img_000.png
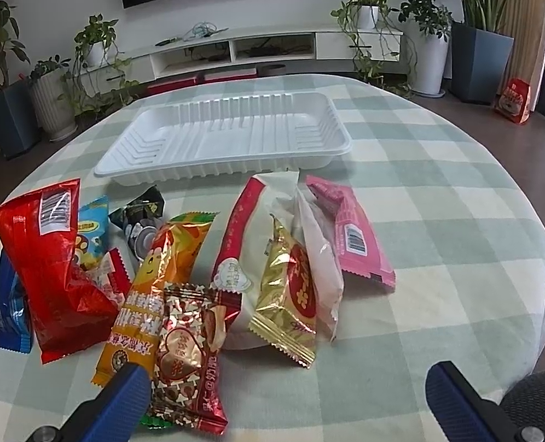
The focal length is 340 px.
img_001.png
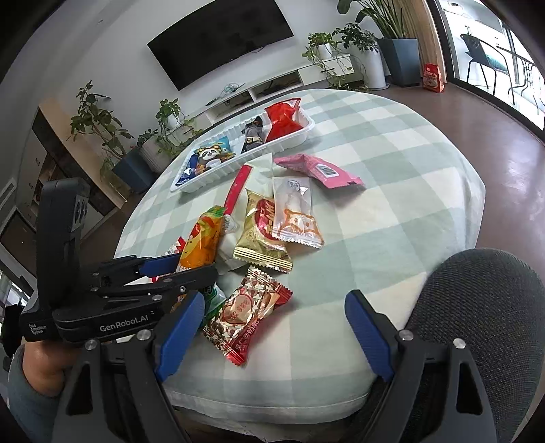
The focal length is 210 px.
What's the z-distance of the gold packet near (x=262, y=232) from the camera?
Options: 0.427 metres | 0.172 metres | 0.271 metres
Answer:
0.172 metres
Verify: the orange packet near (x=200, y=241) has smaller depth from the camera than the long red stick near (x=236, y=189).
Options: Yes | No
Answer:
Yes
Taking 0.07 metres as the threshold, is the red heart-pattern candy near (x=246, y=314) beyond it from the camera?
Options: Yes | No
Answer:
Yes
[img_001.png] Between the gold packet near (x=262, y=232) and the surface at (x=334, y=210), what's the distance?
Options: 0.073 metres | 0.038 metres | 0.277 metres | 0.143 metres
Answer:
0.073 metres
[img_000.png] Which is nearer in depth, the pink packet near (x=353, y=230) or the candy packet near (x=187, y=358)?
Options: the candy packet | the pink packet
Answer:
the candy packet
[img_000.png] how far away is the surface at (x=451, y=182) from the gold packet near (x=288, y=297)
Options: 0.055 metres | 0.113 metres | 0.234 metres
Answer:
0.234 metres
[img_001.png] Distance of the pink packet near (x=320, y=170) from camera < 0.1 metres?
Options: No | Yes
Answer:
No
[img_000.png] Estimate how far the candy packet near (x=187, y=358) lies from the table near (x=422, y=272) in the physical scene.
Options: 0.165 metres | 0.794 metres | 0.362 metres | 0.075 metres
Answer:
0.165 metres
